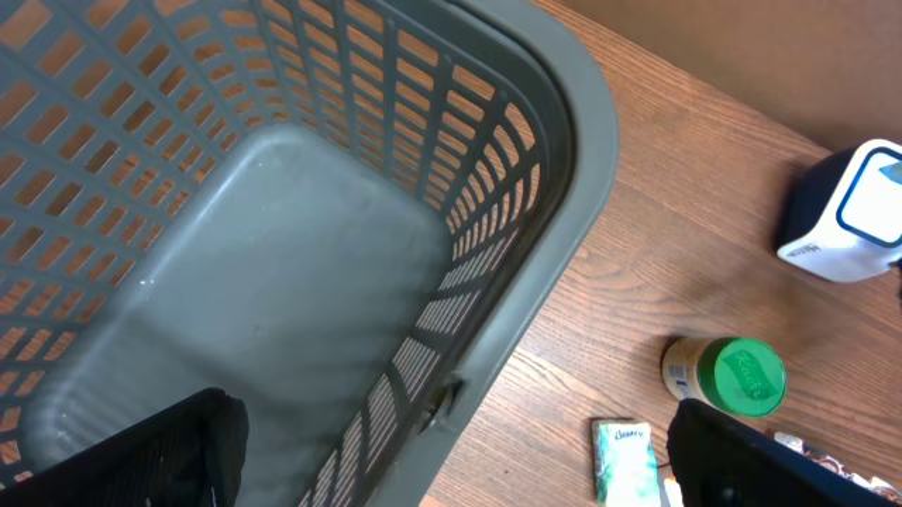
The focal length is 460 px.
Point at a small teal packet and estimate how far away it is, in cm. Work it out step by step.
Location: (622, 437)
Endpoints: (596, 466), (655, 461)
Span in pixels = √((655 − 596)² + (466 − 461)²) = 59 px
Real span ≈ 5.3 cm
Depth = focal length × real span ÷ span in pixels = 460 × 5.3 ÷ 59 = 41.3 cm
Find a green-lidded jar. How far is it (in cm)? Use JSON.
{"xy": [725, 371], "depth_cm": 38.3}
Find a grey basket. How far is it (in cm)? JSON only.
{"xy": [274, 265], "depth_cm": 41.9}
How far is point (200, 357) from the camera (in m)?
0.399
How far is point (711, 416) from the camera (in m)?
0.084
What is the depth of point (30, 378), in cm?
35.4
